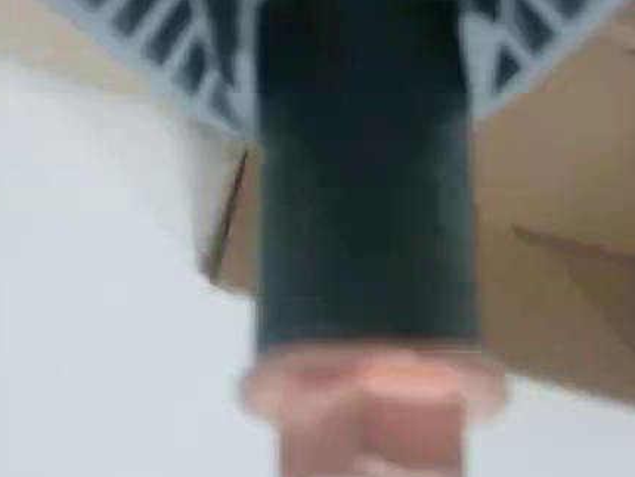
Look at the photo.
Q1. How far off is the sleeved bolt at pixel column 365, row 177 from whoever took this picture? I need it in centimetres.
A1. 10.2

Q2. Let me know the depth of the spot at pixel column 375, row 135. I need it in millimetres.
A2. 103

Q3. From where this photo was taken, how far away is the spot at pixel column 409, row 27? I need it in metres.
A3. 0.110

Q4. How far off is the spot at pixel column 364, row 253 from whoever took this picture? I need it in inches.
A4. 3.9

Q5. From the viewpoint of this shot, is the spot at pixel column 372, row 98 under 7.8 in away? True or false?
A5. true

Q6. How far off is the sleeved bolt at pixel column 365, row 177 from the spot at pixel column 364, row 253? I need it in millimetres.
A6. 12

